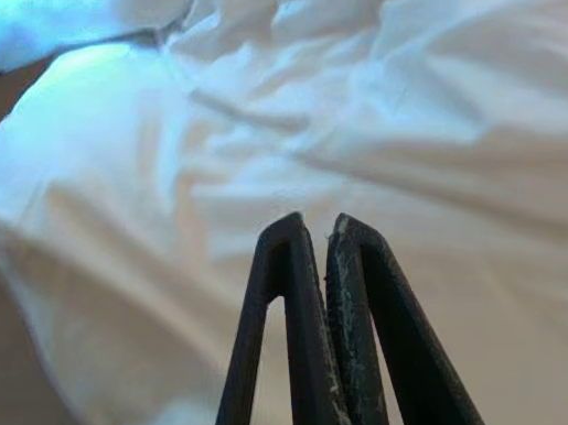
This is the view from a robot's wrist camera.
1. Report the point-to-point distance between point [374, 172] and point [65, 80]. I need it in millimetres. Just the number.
233
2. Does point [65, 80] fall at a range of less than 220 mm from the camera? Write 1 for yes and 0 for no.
0
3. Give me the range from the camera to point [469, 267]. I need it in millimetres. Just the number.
396
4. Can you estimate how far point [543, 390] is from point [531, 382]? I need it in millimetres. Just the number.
9
